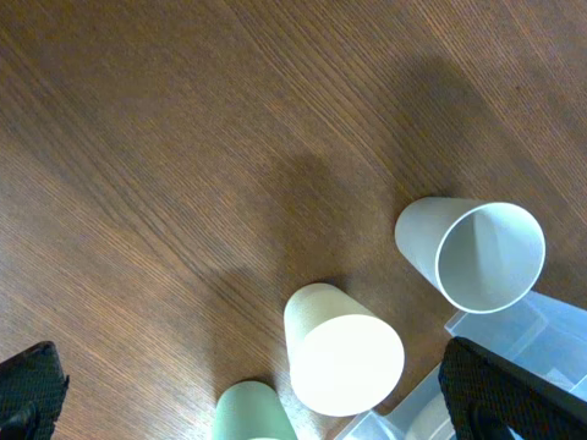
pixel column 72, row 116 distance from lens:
0.276 m
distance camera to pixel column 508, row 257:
0.303 m
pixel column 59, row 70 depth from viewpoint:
0.267 m
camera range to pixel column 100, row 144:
0.284 m
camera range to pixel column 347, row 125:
0.320 m
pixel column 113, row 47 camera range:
0.272 m
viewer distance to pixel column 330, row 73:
0.308 m
